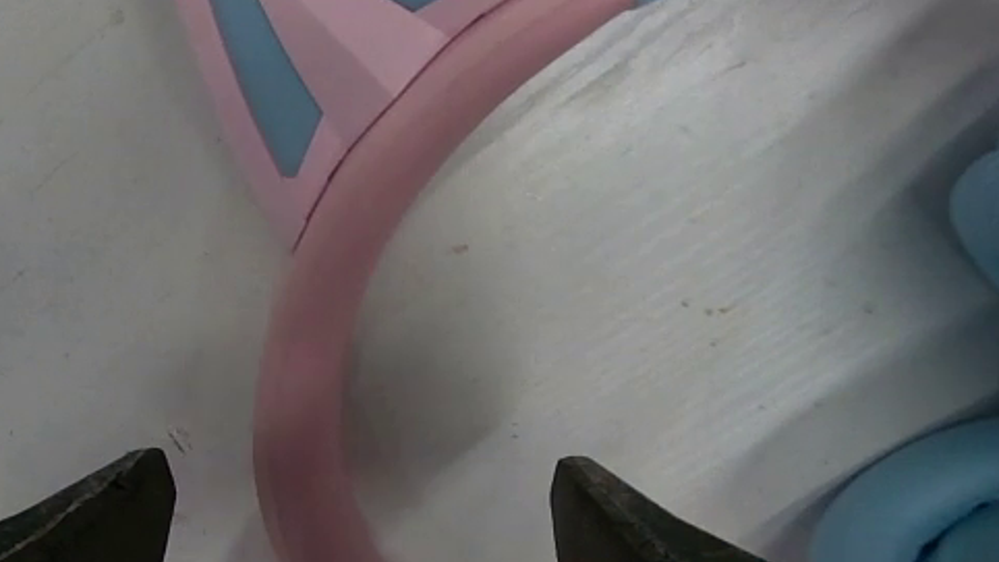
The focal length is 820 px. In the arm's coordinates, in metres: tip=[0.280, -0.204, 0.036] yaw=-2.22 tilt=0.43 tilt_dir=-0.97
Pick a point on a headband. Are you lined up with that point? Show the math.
Headband: pixel (330, 397)
Going straight down, the gripper lands at: (347, 423)
Offset right in the image ≈ -0.004 m
Offset up in the image ≈ 0.017 m
Image right, in the arm's axes = (cos(yaw), sin(yaw)) = (cos(-2.22), sin(-2.22)) = (-0.605, -0.797)
Image up, in the arm's axes = (-sin(yaw), cos(yaw)) = (0.797, -0.605)
Move = offset right × image right + offset up × image up = -0.004 × (-0.605, -0.797) + 0.017 × (0.797, -0.605) = (0.016, -0.007) m
New position = tip + move = (0.280, -0.204) + (0.016, -0.007) = (0.296, -0.211) m
Distance to move = √(0.016² + (-0.007)²) = 0.017 m
Lined up (within 0.02 m)? 0.017 < 0.02, so yes
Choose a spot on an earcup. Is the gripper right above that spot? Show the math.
Earcup: pixel (962, 500)
Going straight down, the gripper lands at: (347, 423)
Offset right in the image ≈ 0.133 m
Offset up in the image ≈ -0.021 m
Image right, in the arm's axes = (cos(yaw), sin(yaw)) = (cos(-2.22), sin(-2.22)) = (-0.605, -0.797)
Image up, in the arm's axes = (-sin(yaw), cos(yaw)) = (0.797, -0.605)
Move = offset right × image right + offset up × image up = 0.133 × (-0.605, -0.797) + (-0.021) × (0.797, -0.605) = (-0.097, -0.093) m
New position = tip + move = (0.280, -0.204) + (-0.097, -0.093) = (0.183, -0.297) m
Distance to move = √((-0.097)² + (-0.093)²) = 0.134 m
Lined up (within 0.02 m)? 0.134 ≥ 0.02, so no
